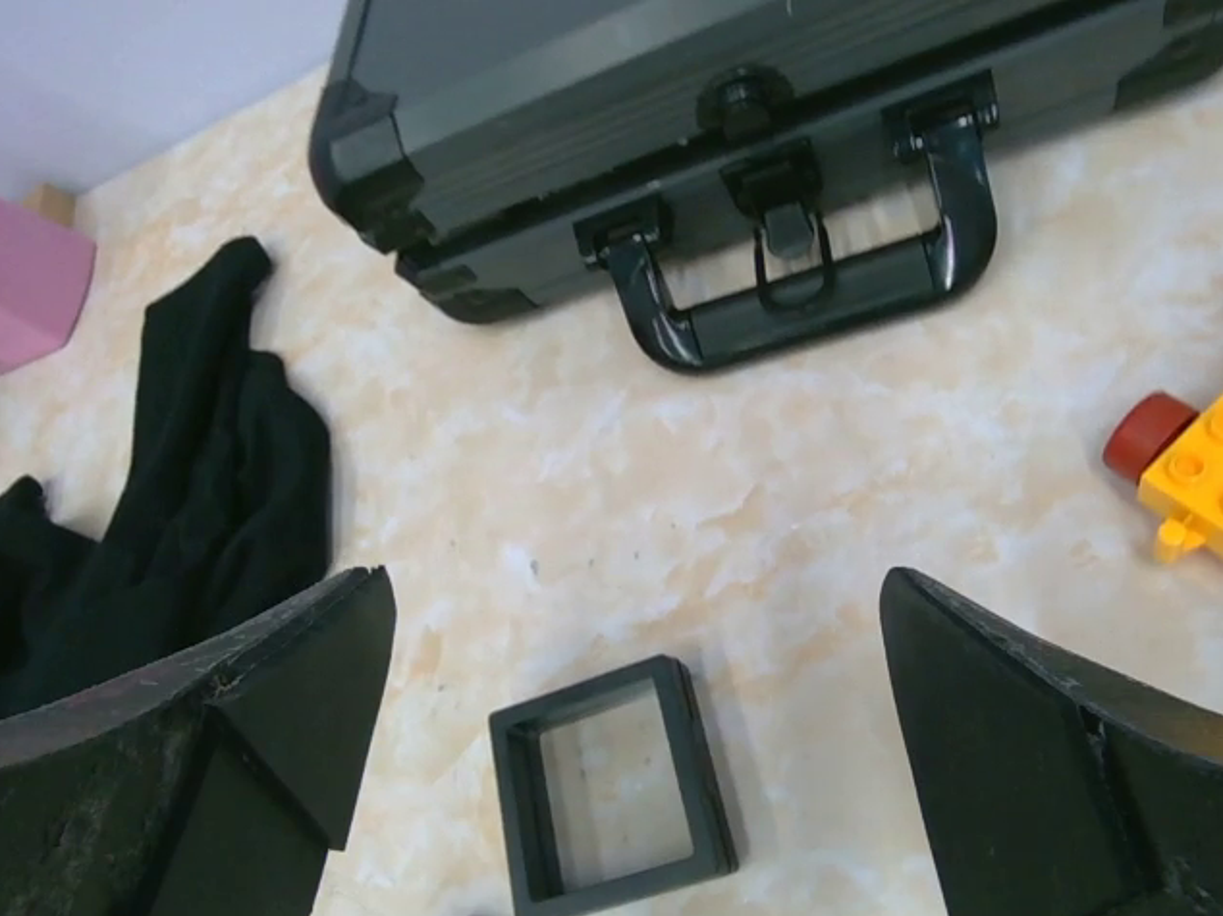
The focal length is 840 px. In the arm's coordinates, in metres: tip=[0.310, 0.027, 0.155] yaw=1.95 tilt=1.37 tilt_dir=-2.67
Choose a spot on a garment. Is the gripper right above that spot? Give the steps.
Garment: pixel (6, 612)
Where the gripper would land: (830, 724)
Offset right in the picture ≈ -0.425 m
Offset up in the picture ≈ 0.084 m
Picture right, in the arm's axes = (cos(yaw), sin(yaw)) = (cos(1.95), sin(1.95)) = (-0.370, 0.929)
Picture up, in the arm's axes = (-sin(yaw), cos(yaw)) = (-0.929, -0.370)
Move = offset right * picture right + offset up * picture up = -0.425 * (-0.370, 0.929) + 0.084 * (-0.929, -0.370) = (0.079, -0.426) m
New position = tip + move = (0.310, 0.027) + (0.079, -0.426) = (0.389, -0.399) m
Distance to move = sqrt(0.079^2 + (-0.426)^2) = 0.433 m
Lined up (within 0.02 m)? 0.433 >= 0.02, so no
